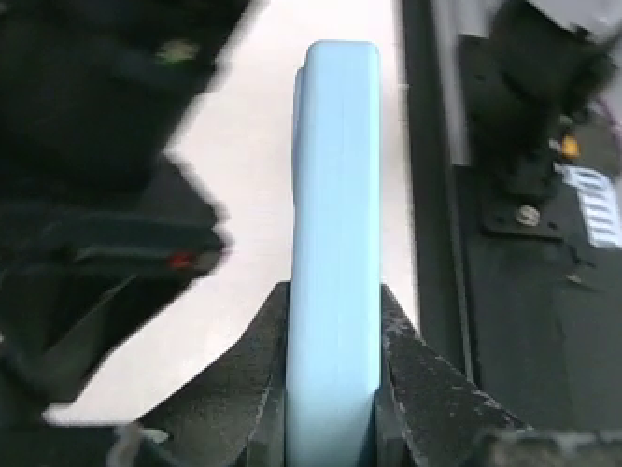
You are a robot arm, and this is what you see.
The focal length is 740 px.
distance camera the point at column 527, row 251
roughly 52.3 cm
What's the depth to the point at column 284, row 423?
roughly 9.5 cm
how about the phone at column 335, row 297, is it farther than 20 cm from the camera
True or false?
false
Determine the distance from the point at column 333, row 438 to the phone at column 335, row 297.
roughly 1.9 cm
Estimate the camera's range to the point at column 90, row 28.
roughly 16.2 cm
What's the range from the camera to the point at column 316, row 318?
roughly 10.0 cm
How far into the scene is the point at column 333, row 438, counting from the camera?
roughly 9.5 cm
